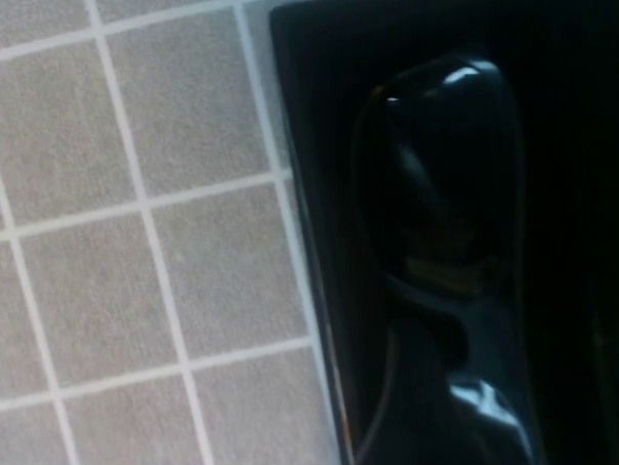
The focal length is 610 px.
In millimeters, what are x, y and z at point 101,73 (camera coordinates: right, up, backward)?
(-61, 46, -181)

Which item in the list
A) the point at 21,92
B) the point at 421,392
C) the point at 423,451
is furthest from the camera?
the point at 21,92

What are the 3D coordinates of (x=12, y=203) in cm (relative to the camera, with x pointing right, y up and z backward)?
(-8.9, 0.9, -18.5)

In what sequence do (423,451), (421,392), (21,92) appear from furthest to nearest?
(21,92), (421,392), (423,451)

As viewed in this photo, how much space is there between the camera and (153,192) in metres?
0.18

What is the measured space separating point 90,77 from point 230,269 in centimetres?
6.9

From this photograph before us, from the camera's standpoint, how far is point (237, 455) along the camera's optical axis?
0.19m

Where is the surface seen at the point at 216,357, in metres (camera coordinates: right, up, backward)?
(-0.028, -0.038, -0.188)

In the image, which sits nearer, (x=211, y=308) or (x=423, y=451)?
(x=423, y=451)

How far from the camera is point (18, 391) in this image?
189mm

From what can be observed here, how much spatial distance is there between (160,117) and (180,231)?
34 mm

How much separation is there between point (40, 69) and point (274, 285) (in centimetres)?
9.4

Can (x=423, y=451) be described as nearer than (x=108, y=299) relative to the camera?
Yes

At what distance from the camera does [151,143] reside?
18.2 cm

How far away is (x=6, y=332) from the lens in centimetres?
18.7

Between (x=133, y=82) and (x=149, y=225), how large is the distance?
0.04 metres

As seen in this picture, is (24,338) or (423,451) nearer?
(423,451)

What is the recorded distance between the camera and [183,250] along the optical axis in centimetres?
18.5

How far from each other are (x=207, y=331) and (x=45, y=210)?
0.198 ft

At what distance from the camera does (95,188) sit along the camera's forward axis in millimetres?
183

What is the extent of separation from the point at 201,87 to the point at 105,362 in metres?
0.09

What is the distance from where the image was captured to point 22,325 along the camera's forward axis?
187 mm

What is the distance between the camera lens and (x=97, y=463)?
0.19 m
